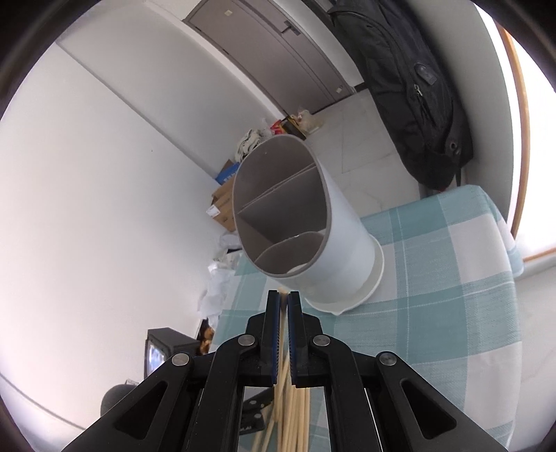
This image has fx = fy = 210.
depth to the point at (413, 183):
2.5 feet
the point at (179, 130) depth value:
4.0 feet
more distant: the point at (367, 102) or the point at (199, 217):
The point at (367, 102)
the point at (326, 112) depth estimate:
6.4 feet
